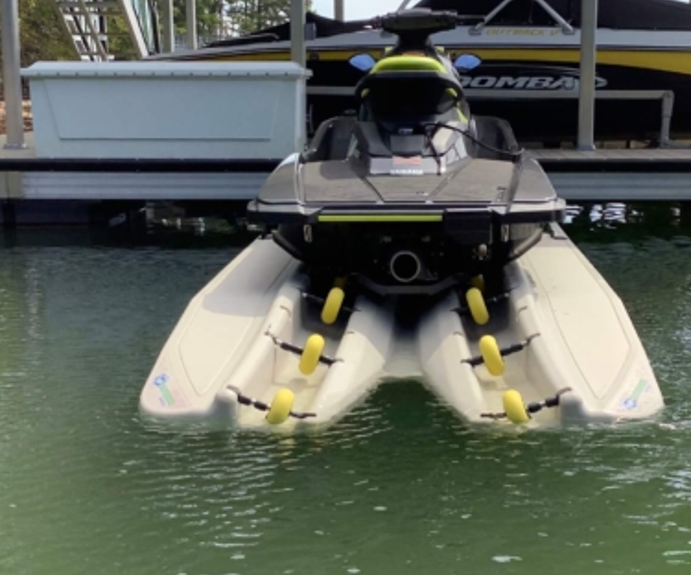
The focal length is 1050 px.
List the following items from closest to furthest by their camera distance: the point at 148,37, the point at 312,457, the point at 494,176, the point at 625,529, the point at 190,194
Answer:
the point at 625,529 → the point at 312,457 → the point at 494,176 → the point at 190,194 → the point at 148,37

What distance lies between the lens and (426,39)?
21.1 feet

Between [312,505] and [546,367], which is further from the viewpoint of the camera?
[546,367]

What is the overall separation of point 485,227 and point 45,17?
2389 cm

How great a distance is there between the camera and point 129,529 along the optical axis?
3020 millimetres

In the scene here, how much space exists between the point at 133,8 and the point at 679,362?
9651 millimetres

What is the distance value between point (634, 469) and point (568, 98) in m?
6.82

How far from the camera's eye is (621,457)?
341cm

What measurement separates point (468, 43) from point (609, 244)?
283 centimetres

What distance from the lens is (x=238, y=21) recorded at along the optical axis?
54108mm

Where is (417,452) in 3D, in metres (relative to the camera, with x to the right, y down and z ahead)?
(0.24, 0.55, 3.52)

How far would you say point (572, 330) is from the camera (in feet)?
13.3

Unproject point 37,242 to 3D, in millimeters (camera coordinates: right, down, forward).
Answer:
(-2340, -347, 8088)

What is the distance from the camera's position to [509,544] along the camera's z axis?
2850mm

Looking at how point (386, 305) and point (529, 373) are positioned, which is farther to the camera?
point (386, 305)

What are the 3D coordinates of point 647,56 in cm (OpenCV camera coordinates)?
(281, -215, 955)

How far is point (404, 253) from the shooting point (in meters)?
4.53

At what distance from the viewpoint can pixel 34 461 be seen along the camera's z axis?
11.7 feet

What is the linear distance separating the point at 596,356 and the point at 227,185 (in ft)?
15.6

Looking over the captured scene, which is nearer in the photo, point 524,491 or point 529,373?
point 524,491

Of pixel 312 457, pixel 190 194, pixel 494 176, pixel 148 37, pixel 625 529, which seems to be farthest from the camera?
pixel 148 37

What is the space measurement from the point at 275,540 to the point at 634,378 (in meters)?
1.49

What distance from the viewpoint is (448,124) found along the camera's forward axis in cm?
522
